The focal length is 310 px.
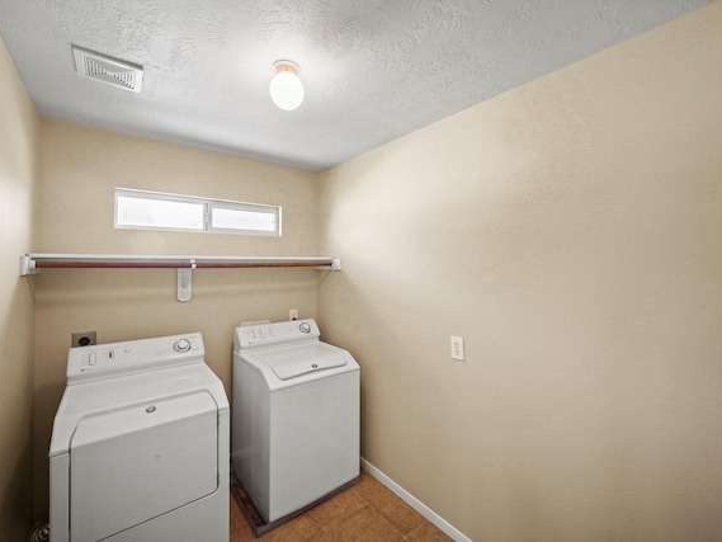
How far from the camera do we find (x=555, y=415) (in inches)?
55.3

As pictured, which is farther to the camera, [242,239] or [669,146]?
[242,239]

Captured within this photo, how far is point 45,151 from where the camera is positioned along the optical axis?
5.97ft

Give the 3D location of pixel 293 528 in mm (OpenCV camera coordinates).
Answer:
(-393, 1501, 1828)

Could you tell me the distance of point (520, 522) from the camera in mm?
1514

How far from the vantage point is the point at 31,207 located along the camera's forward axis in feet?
5.34

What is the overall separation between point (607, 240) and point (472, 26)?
0.96 metres

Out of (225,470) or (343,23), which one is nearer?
(343,23)

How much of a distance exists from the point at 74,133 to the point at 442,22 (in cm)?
216

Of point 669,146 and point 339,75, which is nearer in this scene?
point 669,146

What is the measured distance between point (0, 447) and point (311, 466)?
143 centimetres

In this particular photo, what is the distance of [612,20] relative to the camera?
1102mm

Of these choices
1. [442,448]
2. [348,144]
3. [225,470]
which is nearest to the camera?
[225,470]

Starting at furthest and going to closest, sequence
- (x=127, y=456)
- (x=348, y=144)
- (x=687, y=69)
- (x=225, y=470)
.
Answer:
(x=348, y=144) > (x=225, y=470) > (x=127, y=456) > (x=687, y=69)

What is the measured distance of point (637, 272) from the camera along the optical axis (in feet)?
3.86

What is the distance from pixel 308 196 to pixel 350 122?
3.62ft

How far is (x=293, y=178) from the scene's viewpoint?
279 centimetres

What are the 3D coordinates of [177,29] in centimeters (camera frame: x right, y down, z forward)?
(-66, -87, 113)

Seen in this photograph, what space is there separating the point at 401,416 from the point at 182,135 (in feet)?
7.74

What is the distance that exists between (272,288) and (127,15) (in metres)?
1.88

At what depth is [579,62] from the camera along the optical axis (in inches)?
51.7

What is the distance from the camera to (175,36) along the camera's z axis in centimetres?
116

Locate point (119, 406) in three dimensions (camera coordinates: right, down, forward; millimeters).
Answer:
(-1111, 625, 1442)
